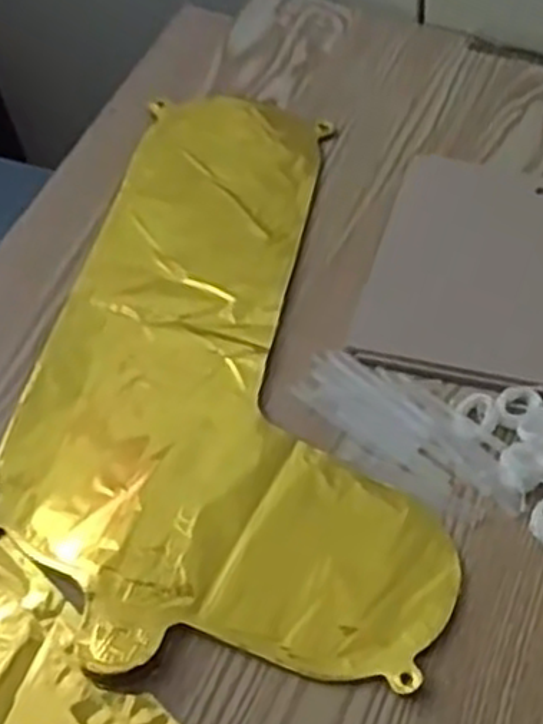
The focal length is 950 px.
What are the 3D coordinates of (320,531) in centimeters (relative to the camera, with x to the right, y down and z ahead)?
(2.5, 8.6, 47.5)

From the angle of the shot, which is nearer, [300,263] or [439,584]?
[439,584]

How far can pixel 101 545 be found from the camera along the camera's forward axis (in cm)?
47.8

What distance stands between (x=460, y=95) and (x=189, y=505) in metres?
0.371

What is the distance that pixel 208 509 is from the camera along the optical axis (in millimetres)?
488

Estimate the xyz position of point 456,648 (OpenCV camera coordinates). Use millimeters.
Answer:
(87, 136, 428)

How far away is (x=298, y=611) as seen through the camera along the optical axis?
448mm

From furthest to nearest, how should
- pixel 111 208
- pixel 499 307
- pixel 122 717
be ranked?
pixel 111 208 > pixel 499 307 > pixel 122 717

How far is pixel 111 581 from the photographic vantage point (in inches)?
18.23

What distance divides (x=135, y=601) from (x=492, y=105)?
0.431 m

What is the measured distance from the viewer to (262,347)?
561 millimetres

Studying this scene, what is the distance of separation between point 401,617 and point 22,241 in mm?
347

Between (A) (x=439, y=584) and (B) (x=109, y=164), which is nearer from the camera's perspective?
(A) (x=439, y=584)

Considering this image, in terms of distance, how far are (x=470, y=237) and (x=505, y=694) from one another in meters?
0.297

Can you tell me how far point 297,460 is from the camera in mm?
506

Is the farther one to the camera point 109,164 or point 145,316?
point 109,164

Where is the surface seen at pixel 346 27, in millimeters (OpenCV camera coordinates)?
(59, -240, 753)

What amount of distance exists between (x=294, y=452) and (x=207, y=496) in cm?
5.3

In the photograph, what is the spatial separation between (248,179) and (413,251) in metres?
0.126

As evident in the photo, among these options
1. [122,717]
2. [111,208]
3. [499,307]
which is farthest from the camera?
[111,208]

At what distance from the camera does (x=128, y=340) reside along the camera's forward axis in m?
0.572

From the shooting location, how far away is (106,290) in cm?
59.9

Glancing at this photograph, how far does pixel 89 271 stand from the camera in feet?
2.012
